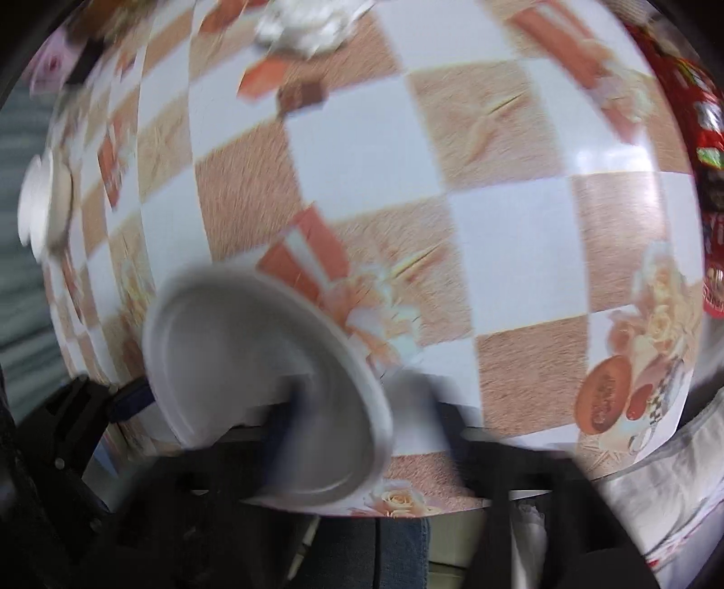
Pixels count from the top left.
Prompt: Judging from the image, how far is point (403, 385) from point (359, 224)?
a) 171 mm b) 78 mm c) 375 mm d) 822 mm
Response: b)

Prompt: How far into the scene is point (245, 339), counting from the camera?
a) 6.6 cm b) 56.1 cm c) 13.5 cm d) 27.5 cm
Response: c)

